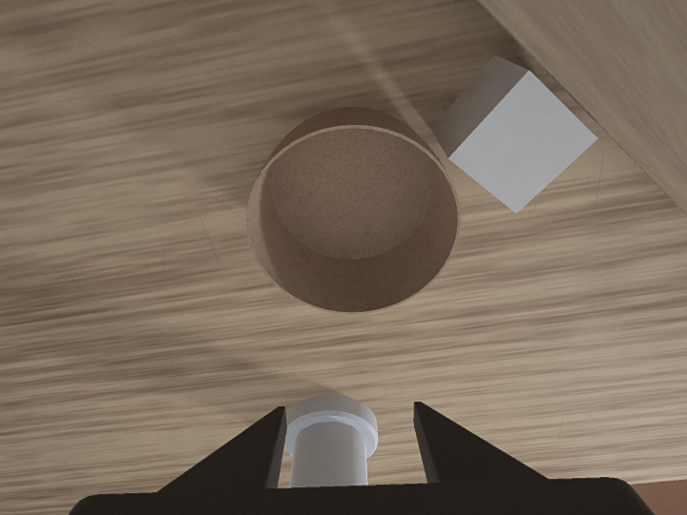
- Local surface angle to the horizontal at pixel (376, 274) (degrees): 84
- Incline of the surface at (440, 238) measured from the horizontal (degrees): 87
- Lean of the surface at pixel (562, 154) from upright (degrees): 90
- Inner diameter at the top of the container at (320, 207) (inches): 4
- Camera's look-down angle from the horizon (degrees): 57
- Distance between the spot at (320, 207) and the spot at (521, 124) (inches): 5
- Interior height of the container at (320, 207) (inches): 2
